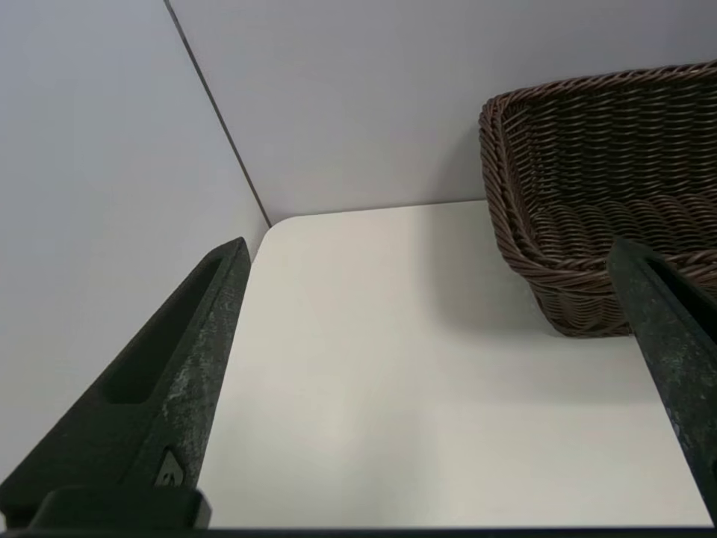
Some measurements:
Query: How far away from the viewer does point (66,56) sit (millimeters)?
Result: 274
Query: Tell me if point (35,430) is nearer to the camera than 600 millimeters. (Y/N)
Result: Y
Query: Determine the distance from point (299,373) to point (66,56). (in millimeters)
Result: 242
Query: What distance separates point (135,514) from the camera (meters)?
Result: 0.058
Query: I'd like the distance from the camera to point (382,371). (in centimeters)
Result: 33.9
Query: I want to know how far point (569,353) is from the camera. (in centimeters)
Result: 31.2
